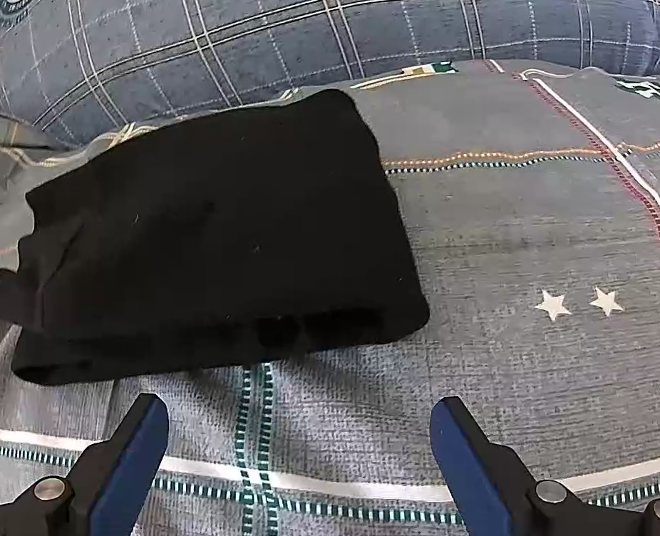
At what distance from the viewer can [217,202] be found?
17.9 centimetres

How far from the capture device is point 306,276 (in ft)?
0.53

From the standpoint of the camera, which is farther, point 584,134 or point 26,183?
point 26,183

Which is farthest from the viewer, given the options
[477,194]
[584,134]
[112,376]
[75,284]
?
[584,134]

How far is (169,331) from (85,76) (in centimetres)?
47.9

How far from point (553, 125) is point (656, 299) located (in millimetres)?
170

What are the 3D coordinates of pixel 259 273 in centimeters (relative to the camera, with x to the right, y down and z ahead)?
(-2.6, 0.2, 16.1)

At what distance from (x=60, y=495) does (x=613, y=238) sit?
0.846 ft

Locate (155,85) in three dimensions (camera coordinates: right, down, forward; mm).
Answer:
(-210, -226, 476)

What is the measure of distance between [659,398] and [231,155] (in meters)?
0.23

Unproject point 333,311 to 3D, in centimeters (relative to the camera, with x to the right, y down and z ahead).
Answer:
(0.1, 1.5, 15.5)

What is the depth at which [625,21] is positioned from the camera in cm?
40.3

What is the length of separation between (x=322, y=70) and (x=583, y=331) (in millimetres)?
414

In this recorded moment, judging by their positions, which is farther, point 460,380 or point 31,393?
point 31,393

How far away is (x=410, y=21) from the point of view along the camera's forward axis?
439 mm

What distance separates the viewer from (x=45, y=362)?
0.592 feet

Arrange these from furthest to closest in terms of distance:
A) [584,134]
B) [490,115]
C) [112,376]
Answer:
[490,115] → [584,134] → [112,376]

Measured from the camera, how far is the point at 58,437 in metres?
0.18

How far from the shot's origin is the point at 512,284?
199 millimetres

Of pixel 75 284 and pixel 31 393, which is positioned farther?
pixel 31 393

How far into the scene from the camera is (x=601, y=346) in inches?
6.68

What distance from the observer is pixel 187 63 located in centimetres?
46.2

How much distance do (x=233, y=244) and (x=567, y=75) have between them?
15.90 inches
